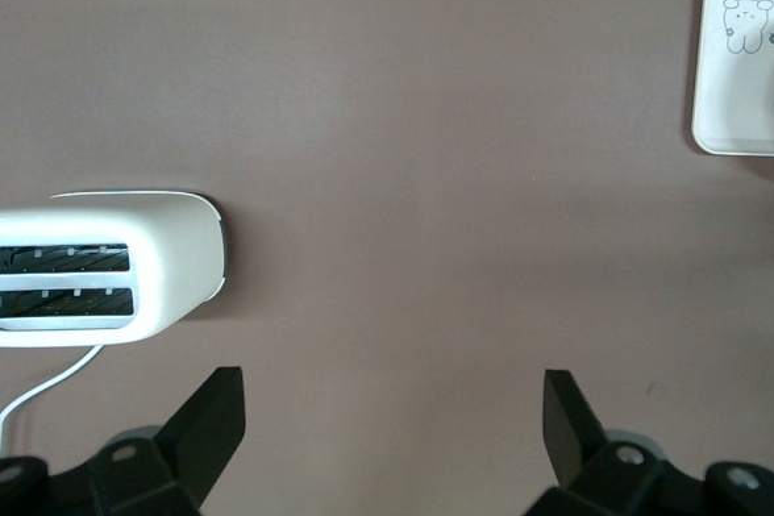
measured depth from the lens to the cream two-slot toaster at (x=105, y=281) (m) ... 0.49
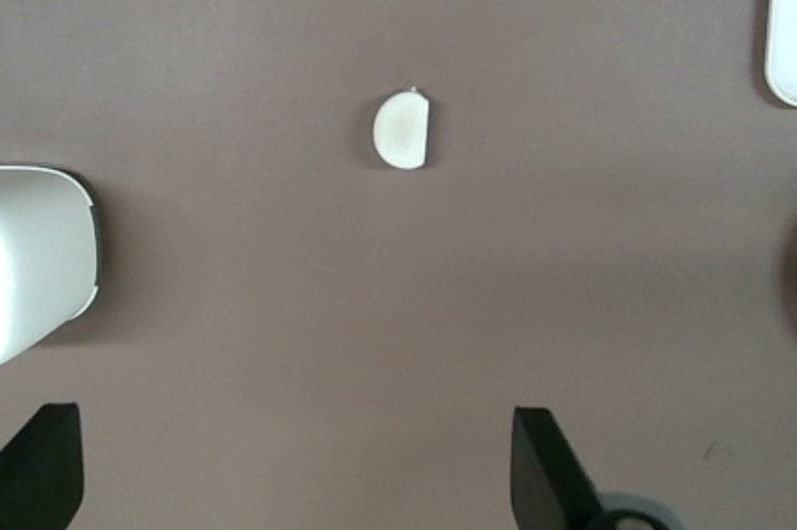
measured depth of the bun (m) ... 0.60
